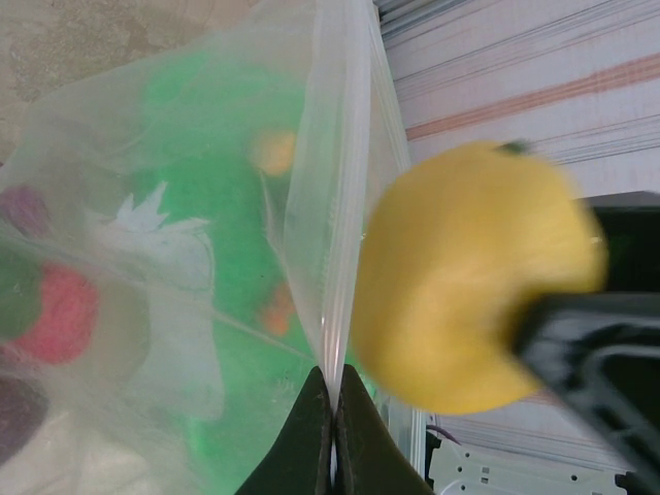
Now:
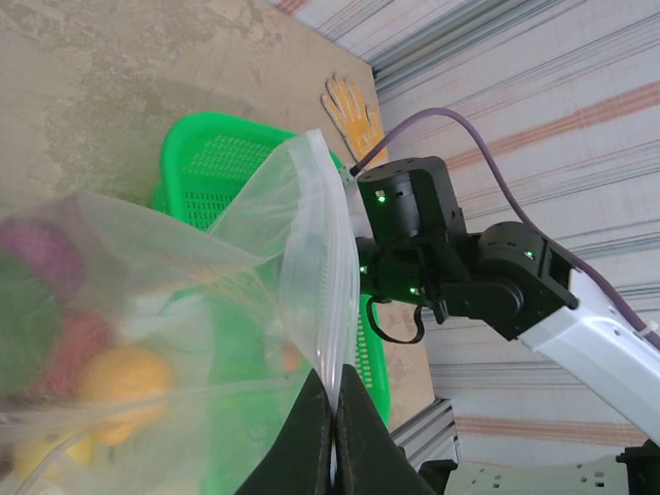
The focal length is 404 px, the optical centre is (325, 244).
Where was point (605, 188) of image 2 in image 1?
[612, 158]
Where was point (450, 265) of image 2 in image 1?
hidden
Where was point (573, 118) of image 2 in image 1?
[589, 81]
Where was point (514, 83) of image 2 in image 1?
[530, 37]
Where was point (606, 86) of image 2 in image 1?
[630, 47]
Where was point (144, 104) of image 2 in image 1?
[127, 37]
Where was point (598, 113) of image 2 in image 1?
[616, 78]
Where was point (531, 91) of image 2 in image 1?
[548, 47]
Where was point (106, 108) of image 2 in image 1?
[83, 39]
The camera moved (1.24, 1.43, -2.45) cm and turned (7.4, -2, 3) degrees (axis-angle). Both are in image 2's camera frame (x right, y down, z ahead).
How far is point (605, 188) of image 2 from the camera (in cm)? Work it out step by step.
In image 1: (612, 158)
Lens distortion: small
Without the rotation = (612, 158) rotated by (-7.4, 2, -3) degrees = (624, 195)
Parallax in x = 624 − 605 = 19 px
Pixels from centre = 624 − 325 = 299 px
Depth = (focal length × move right − pixels from centre × move ahead) ÷ parallax = (404 × 1.24 − 299 × (-2.45)) ÷ 19 = (500.96 − (-732.55)) ÷ 19 = 1233.51 ÷ 19 = 64.9 cm
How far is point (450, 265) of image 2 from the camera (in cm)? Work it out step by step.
In image 1: hidden, so can't triangulate
Estimated depth ≈ 30.2 cm
